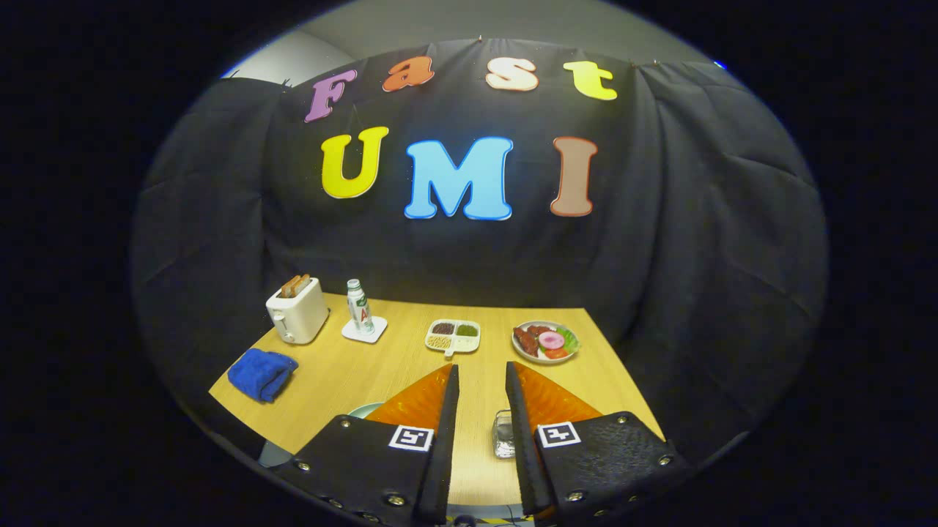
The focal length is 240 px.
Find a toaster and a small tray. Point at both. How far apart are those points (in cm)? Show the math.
Toaster: at (301, 312), depth ≈ 54.2 cm
Small tray: at (451, 342), depth ≈ 63.3 cm
Difference in the image plane ≈ 43.5 cm
Depth difference = 63.3 - 54.2 = 9.1 cm
Distance = √(difference in the image plane² + depth difference²) = √(43.5² + 9.1²) = 44.4 cm
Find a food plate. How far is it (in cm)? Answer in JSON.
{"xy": [542, 359], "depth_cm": 55.5}
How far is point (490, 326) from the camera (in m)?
0.74
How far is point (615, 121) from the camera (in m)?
0.56
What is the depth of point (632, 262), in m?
0.71
